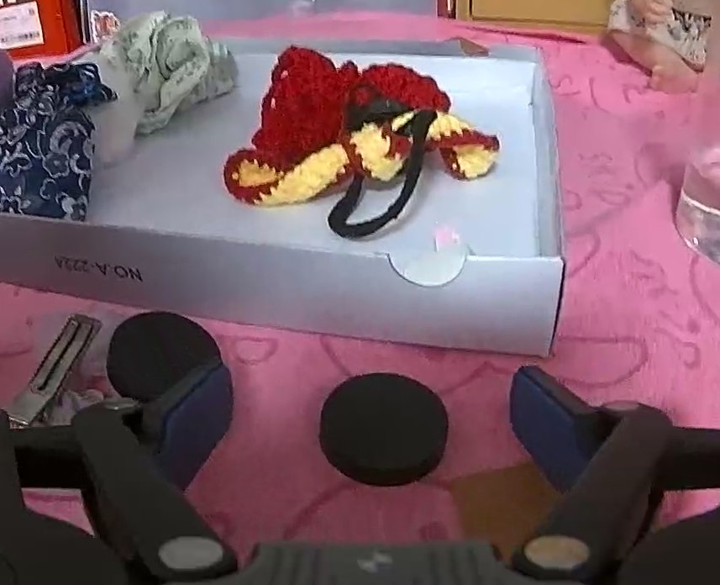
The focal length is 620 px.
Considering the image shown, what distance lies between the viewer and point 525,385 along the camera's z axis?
0.122 metres

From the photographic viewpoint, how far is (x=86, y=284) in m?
0.206

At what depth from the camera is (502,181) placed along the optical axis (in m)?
0.265

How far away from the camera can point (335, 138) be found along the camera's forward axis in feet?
0.885

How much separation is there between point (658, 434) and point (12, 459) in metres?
0.091

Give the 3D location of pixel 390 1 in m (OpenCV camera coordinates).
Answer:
(0.025, -0.246, 0.491)

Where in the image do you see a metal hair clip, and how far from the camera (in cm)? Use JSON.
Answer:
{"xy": [56, 369], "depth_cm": 16.1}

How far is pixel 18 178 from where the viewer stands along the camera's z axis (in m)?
0.236

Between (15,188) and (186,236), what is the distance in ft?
0.369

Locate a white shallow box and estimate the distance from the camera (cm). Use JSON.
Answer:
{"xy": [233, 289], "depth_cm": 19.0}

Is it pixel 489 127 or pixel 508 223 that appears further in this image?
pixel 489 127

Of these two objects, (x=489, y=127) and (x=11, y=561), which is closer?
(x=11, y=561)

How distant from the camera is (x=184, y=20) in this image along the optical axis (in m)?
0.309

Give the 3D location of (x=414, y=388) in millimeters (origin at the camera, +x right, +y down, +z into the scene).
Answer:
(15, 26, 167)

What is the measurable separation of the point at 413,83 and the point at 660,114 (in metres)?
0.169

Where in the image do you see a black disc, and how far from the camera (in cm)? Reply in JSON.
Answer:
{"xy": [384, 428], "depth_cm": 15.7}

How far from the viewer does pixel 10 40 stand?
0.531m

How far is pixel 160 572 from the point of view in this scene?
5.6cm

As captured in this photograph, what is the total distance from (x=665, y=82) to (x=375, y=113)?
0.746 ft

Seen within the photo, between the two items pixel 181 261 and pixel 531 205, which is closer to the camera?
pixel 181 261
